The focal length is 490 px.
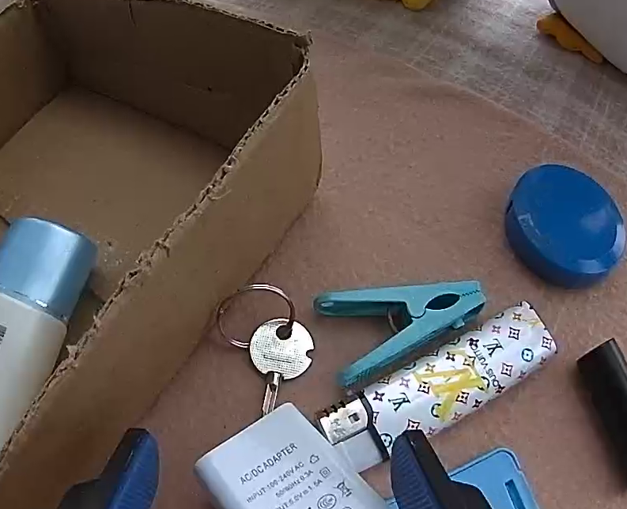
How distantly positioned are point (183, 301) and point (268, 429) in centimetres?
4.2

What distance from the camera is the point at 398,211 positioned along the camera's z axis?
0.186 metres

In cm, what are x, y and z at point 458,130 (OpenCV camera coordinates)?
(6.4, -5.5, 20.5)

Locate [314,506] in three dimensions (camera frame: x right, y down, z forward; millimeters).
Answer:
(1, 61, 110)

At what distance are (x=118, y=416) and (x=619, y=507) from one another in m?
0.166

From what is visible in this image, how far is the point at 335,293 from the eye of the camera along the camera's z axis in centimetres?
15.8

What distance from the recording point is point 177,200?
0.189 m

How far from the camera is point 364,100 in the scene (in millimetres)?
216

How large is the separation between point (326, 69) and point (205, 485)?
0.624 feet

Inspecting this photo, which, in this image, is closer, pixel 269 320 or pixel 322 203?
pixel 269 320

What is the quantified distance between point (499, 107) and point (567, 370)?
121 millimetres

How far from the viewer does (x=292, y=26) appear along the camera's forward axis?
0.250 m

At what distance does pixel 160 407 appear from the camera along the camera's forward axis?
0.499 feet

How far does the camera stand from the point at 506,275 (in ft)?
0.559

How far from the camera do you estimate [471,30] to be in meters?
0.242

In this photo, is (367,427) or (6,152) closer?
(367,427)

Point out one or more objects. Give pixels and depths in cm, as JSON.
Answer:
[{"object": "white charger", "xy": [298, 494], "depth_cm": 11.2}, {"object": "blue card", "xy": [500, 487], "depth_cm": 13.1}, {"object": "key", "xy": [283, 348], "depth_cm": 16.0}, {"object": "cardboard box", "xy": [255, 190], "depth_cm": 13.8}]

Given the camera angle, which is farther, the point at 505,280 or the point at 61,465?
the point at 505,280
